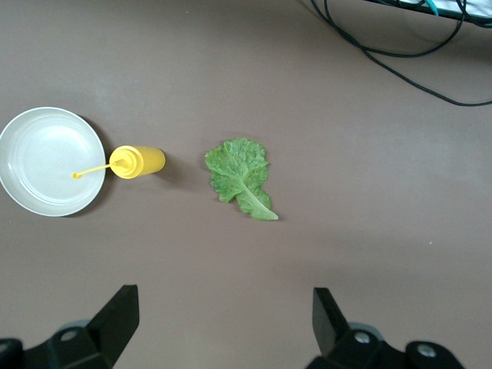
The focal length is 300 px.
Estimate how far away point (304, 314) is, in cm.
60.0
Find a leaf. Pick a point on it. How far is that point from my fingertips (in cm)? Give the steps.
Where the fingertips would meet: pixel (228, 294), depth ≈ 16.4 cm
Leaf: pixel (236, 163), depth ≈ 54.9 cm
Ahead = object depth - fingertip depth = 54.9 - 16.4 = 38.5 cm
Right of the fingertips ≈ -1.1 cm
Down from the fingertips ≈ -10.1 cm
Total distance = √(ahead² + right² + down²) = √(38.5² + (-1.1)² + (-10.1)²) = 39.8 cm
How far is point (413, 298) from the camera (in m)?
0.599
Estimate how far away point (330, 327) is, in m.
0.115
